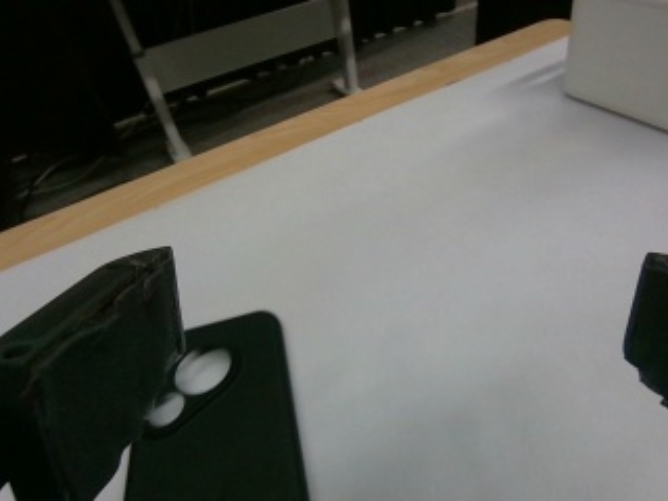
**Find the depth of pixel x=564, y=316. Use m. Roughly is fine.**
0.24m.

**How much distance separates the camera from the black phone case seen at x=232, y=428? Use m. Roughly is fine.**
0.21m.

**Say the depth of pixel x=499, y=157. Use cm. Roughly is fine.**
36cm.

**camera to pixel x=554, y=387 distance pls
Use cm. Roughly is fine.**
21cm.

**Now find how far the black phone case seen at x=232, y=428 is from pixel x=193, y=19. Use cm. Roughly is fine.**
185cm.

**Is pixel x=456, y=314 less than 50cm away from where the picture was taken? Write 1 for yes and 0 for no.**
1

